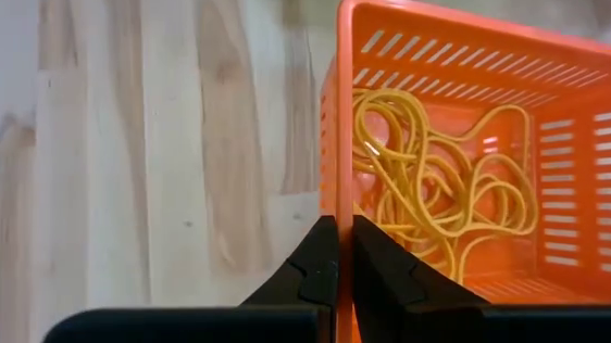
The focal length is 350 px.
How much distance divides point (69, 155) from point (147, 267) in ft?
0.358

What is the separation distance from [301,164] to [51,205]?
190 millimetres

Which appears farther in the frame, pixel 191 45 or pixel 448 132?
pixel 191 45

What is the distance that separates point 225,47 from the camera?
0.903ft

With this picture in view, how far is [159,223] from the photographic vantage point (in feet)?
0.830

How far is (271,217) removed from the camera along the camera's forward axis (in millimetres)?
243

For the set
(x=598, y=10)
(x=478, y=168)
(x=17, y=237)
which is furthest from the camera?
(x=17, y=237)

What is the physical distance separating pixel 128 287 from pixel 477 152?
0.794 feet

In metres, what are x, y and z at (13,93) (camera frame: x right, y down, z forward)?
(-0.237, -0.063, 0.293)

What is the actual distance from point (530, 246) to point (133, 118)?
11.16 inches

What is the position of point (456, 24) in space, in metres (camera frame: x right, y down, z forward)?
(0.055, -0.054, 0.129)

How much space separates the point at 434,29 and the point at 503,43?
0.032 m

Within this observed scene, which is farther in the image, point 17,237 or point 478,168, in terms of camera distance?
point 17,237

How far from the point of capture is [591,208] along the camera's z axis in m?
0.176

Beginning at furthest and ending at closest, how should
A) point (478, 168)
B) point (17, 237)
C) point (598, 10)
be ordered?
point (17, 237) → point (598, 10) → point (478, 168)

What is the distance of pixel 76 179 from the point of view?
269 millimetres

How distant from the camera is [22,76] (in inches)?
11.61

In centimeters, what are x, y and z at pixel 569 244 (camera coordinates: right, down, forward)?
(14.3, 4.0, 18.5)

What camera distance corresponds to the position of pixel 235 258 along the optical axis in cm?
24.1

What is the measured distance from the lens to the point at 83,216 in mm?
262

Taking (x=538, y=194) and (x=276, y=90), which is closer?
(x=538, y=194)

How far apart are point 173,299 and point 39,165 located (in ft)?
0.493

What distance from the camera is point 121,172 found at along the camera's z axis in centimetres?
26.5
